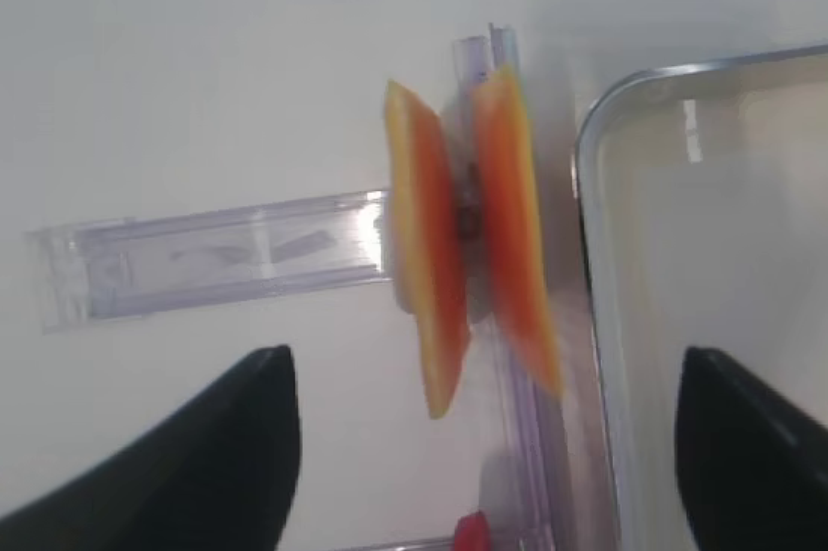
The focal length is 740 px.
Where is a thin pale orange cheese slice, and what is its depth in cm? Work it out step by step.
Location: (423, 190)
Endpoints: (407, 88), (448, 408)
Size in the image = √((448 − 407)² + (408 − 88)²) = 323 px
Real size ≈ 8.0 cm
Distance from the camera = focal length × real size / size in the image = 740 × 8.0 / 323 = 18.3 cm
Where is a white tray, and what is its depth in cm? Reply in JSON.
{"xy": [771, 205], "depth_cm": 26.4}
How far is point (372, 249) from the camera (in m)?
0.273
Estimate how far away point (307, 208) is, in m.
0.272
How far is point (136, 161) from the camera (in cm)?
27.5
